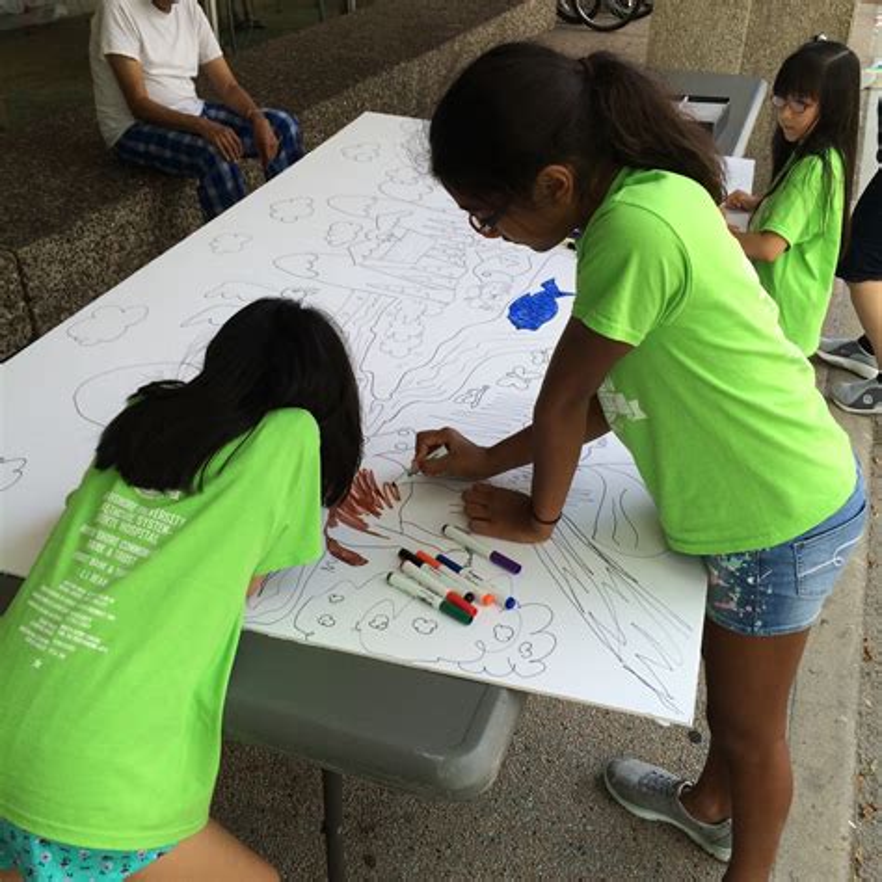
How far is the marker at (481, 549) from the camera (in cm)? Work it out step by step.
Edges: (441, 527), (520, 572)
True span across the view ~ 12.1 cm
Apparent span = sqrt((520 - 441)**2 + (572 - 527)**2) = 91 px
Focal length ~ 960 px
Depth = focal length * true span / apparent span = 960 * 12.1 / 91 = 127.6 cm
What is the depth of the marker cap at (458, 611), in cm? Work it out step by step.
Edges: (439, 603), (472, 622)
True span across the view ~ 4.6 cm
Apparent span = sqrt((472 - 439)**2 + (622 - 603)**2) = 38 px
Depth = focal length * true span / apparent span = 960 * 4.6 / 38 = 116.2 cm
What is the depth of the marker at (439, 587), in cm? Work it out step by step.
Edges: (401, 563), (477, 613)
True span across the view ~ 11.5 cm
Apparent span = sqrt((477 - 401)**2 + (613 - 563)**2) = 91 px
Depth = focal length * true span / apparent span = 960 * 11.5 / 91 = 121.3 cm
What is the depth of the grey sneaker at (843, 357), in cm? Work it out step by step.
Edges: (817, 348), (878, 372)
True span across the view ~ 23.9 cm
Apparent span = sqrt((878 - 817)**2 + (372 - 348)**2) = 66 px
Depth = focal length * true span / apparent span = 960 * 23.9 / 66 = 347.6 cm
